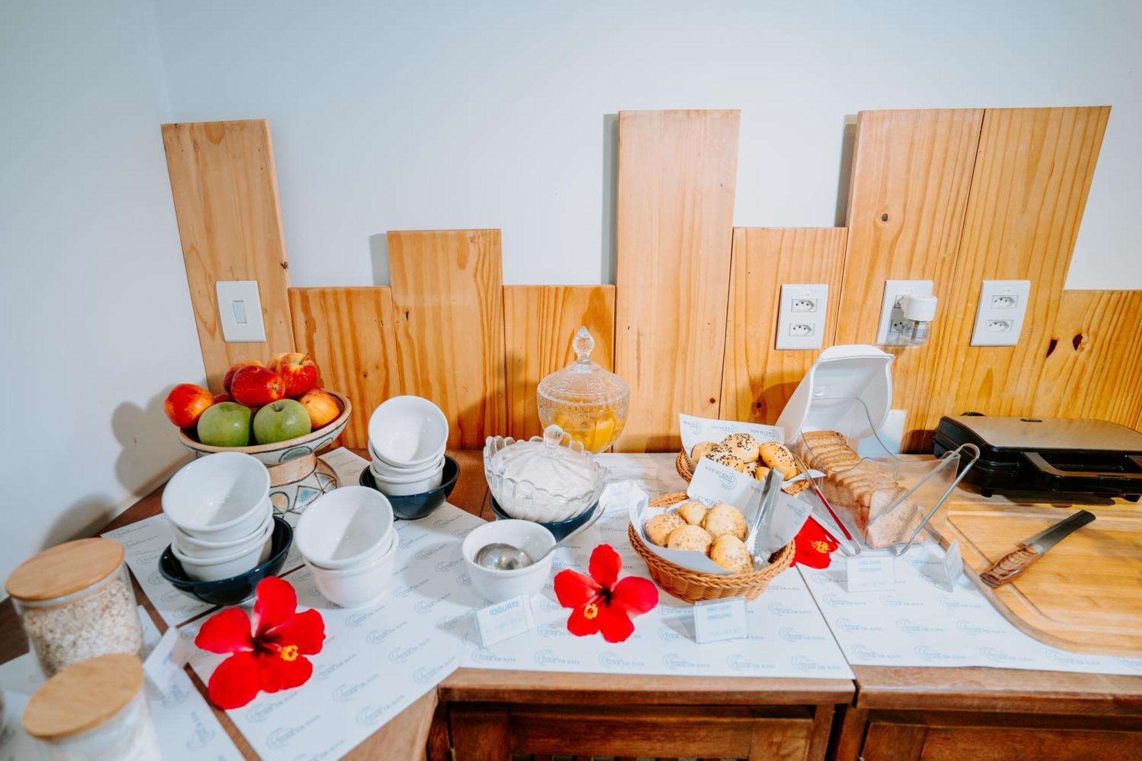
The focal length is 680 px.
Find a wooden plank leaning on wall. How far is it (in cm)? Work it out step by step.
Position in the image: (671, 266)
Edge pixels: (662, 449), (680, 111)
Apparent size = sqrt((680 - 662)^2 + (449 - 111)^2) = 338 px
Physical size ≈ 58.2 cm
Distance from the camera = focal length * physical size / apparent size = 680 * 58.2 / 338 = 117.1 cm
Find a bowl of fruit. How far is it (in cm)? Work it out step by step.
Position in the image: (266, 423)
Edge pixels: (172, 389), (325, 446)
Apparent size = sqrt((325 - 172)^2 + (446 - 389)^2) = 163 px
Physical size ≈ 23.5 cm
Distance from the camera = focal length * physical size / apparent size = 680 * 23.5 / 163 = 98.0 cm
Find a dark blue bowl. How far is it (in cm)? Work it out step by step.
Position in the image: (234, 583)
Edge pixels: (175, 587), (292, 543)
Apparent size = sqrt((292 - 175)^2 + (587 - 543)^2) = 125 px
Physical size ≈ 15.1 cm
Distance from the camera = focal length * physical size / apparent size = 680 * 15.1 / 125 = 82.1 cm
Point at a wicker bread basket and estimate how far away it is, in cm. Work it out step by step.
Position in the image: (706, 582)
Edge pixels: (630, 545), (768, 584)
Apparent size = sqrt((768 - 630)^2 + (584 - 545)^2) = 143 px
Physical size ≈ 17.3 cm
Distance from the camera = focal length * physical size / apparent size = 680 * 17.3 / 143 = 82.3 cm
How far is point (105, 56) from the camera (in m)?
0.995
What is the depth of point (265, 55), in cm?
109.2
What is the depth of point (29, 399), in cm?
88.9
